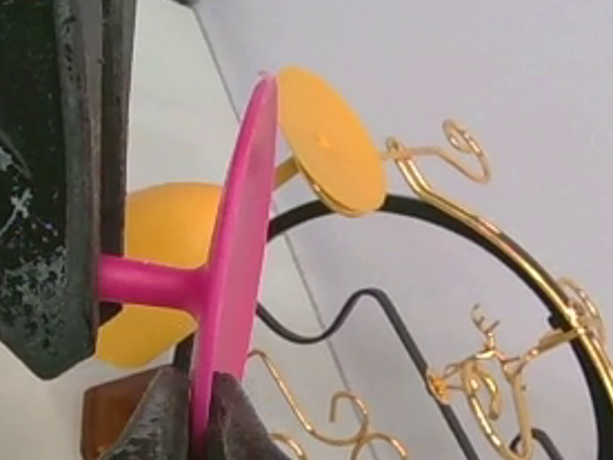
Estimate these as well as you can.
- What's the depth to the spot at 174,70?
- 87.1 cm.
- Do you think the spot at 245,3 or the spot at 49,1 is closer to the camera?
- The spot at 49,1.
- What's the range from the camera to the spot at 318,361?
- 81.3 cm.
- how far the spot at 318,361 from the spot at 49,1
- 71.1 cm.
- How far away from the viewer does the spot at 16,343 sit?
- 14.2 cm.
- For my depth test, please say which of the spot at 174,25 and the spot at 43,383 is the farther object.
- The spot at 174,25.
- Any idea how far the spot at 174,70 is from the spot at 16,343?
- 75.5 cm.
